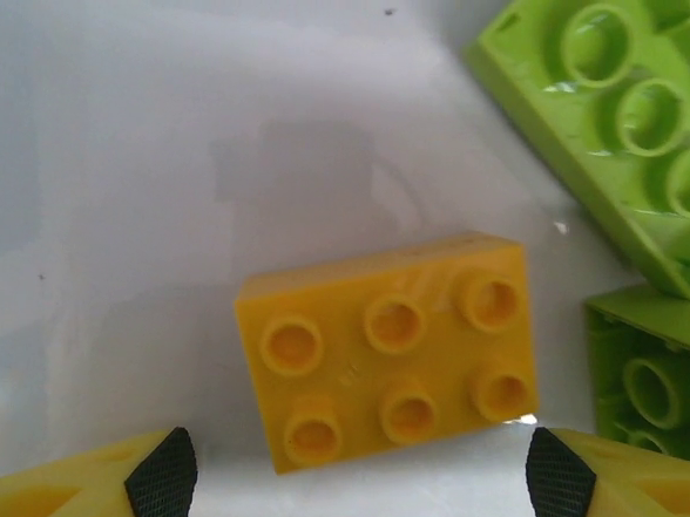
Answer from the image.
### What's the horizontal direction, as seen in this image, that the green brick at (x=614, y=84) should be moved to line up with the gripper?
[a] left
[b] right
[a]

### Moving the green brick at (x=614, y=84) horizontally to reach the yellow lego at (x=379, y=352): right or left?
[a] left
[b] right
[a]

### Toward the yellow lego at (x=379, y=352), does the green brick at (x=614, y=84) need to move up or down in the image?
[a] down
[b] up
[a]

